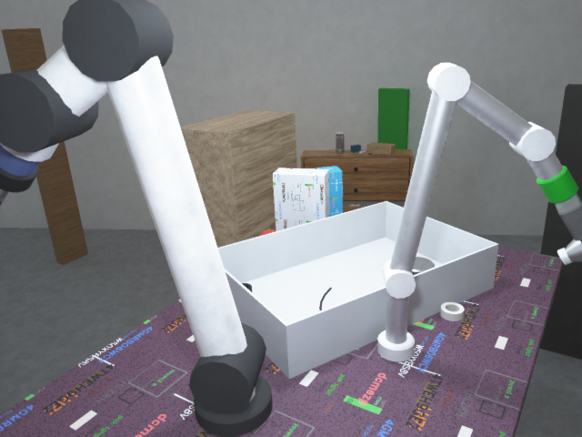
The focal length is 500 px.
How much farther from the camera is the box at (300, 196) than point (572, 196)? Answer in a sentence. -> Measured from the camera, the box at (300, 196) sits behind point (572, 196) by 61.4 centimetres.
Please estimate how far point (283, 288) lies from the box at (300, 196). Tell me briefly. -> From point (283, 288) to the box at (300, 196) it is 31.3 centimetres.
I need to know which is nearer the camera, point (302, 361) or point (449, 315). Answer in a sentence. -> Comparing point (302, 361) and point (449, 315), the smaller distance from the camera belongs to point (302, 361).
Along the optical axis, what's the offset from point (16, 127) to point (461, 349)? Answer in a sentence. -> Along the viewing axis, point (461, 349) lies beyond point (16, 127) by 36.0 centimetres.
How far away does point (283, 288) sit from the point where this was shot? Answer in a sentence. -> From where the picture was taken, point (283, 288) is about 128.7 centimetres away.
Tell me the distance from the camera to point (376, 324). Tell me briefly. -> The camera is separated from point (376, 324) by 105.1 centimetres.
